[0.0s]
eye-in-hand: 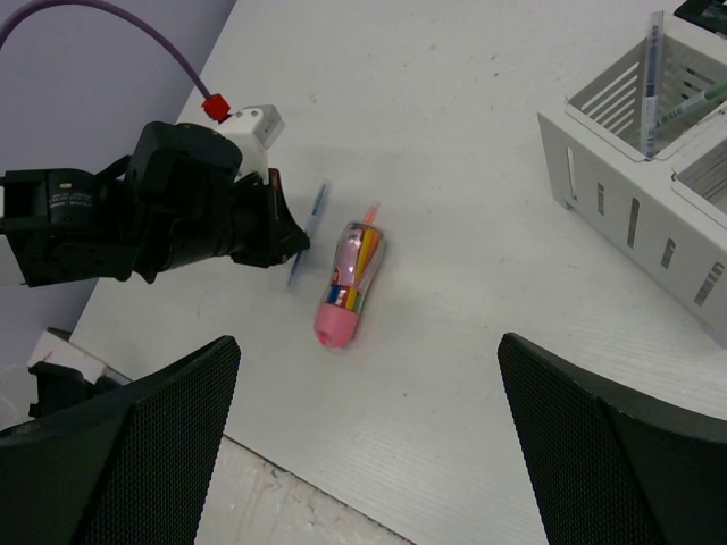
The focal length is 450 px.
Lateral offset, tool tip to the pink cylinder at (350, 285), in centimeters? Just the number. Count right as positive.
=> -2.2
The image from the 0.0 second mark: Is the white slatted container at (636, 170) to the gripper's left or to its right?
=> right
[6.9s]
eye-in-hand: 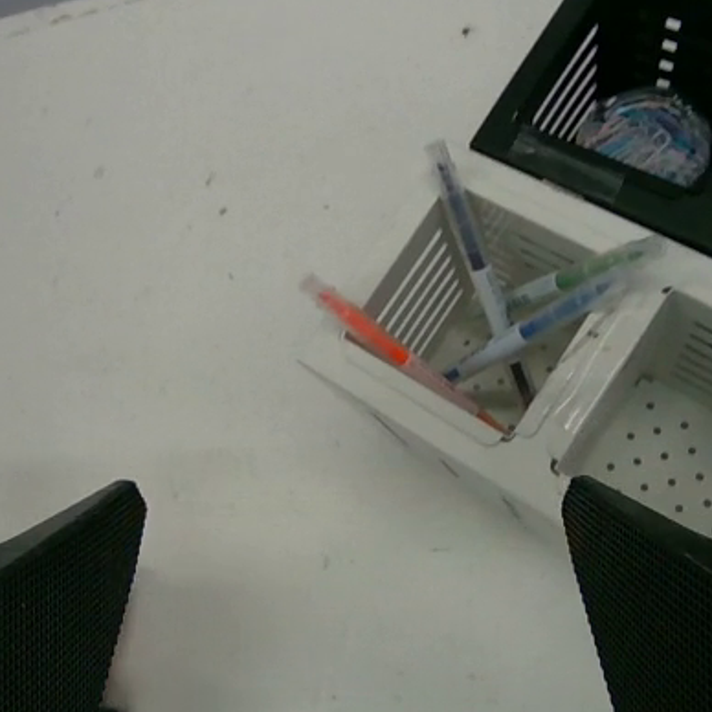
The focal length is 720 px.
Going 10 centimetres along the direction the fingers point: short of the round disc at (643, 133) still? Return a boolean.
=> True
